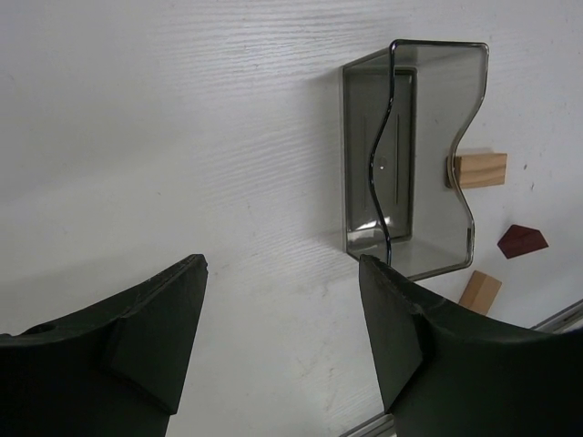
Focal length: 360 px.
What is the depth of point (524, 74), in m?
0.339
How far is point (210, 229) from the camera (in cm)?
25.6
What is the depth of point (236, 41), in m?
0.234
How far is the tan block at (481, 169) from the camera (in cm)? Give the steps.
Actual size ≈ 3.0 cm
Edge pixels: (481, 154), (483, 187)
Size in pixels = √((483 − 481)² + (187 − 154)²) = 33 px
Depth = focal length × actual size ÷ size in pixels = 360 × 3.0 ÷ 33 = 32.7 cm
